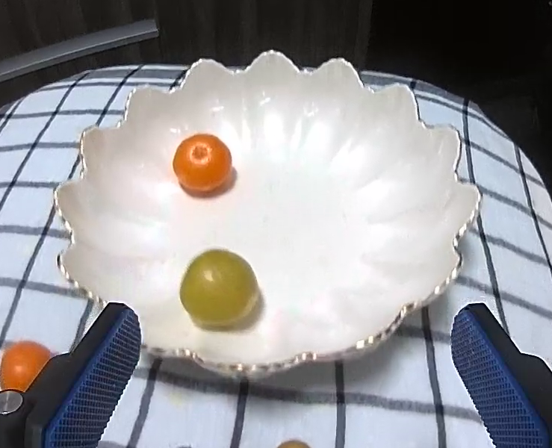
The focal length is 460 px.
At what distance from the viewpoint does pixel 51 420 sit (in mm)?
72

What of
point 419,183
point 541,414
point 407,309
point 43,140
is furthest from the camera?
point 43,140

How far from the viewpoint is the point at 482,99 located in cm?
61.6

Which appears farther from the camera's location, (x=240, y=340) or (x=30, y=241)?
(x=30, y=241)

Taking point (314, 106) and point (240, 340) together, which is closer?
point (240, 340)

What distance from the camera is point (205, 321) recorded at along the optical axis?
0.27 m

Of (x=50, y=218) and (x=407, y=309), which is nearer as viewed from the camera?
(x=407, y=309)

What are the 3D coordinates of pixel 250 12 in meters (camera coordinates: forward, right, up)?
(0.762, -0.048, 0.377)

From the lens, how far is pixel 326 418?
0.26m

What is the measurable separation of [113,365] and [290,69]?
34.0cm

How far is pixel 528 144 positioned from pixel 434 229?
0.37 meters

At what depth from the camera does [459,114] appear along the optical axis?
1.414ft

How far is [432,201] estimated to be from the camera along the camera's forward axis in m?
0.32

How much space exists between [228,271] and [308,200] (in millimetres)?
119

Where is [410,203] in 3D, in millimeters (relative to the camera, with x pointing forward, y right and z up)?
(334, 100, 14)

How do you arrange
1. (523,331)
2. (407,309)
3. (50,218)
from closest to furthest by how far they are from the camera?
(407,309), (523,331), (50,218)

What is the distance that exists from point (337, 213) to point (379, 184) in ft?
0.14

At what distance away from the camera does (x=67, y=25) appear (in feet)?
2.13

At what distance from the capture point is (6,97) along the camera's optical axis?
2.254 feet

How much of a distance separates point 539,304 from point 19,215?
0.42 m

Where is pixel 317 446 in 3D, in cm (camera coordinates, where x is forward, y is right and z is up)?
(24.6, 2.3, -13.1)

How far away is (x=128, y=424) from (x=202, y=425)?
47mm

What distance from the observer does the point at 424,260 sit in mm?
285
